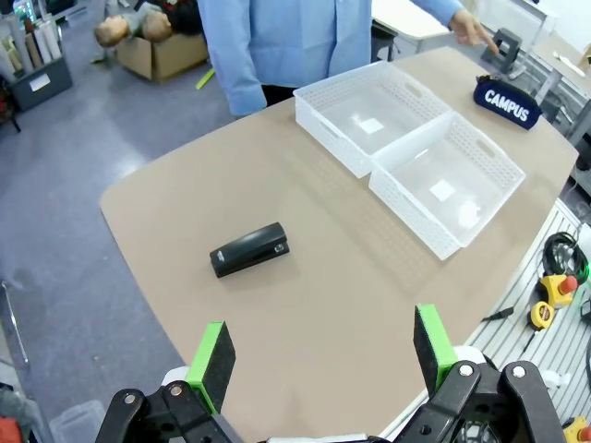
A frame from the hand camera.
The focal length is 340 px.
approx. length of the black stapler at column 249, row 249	11.4 centimetres
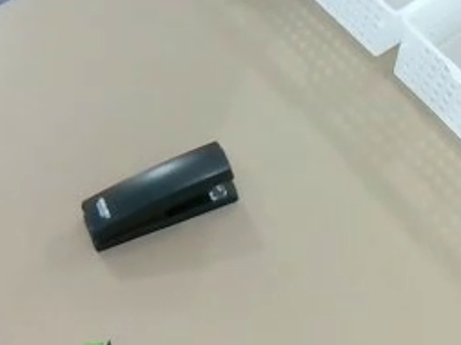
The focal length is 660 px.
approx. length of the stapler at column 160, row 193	11.4 centimetres
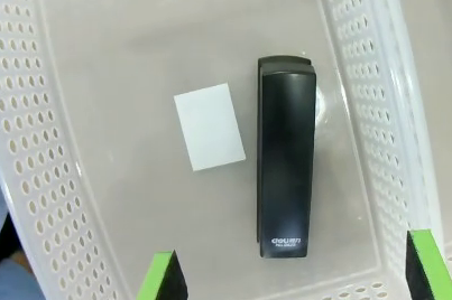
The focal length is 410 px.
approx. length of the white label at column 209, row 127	5.0 centimetres
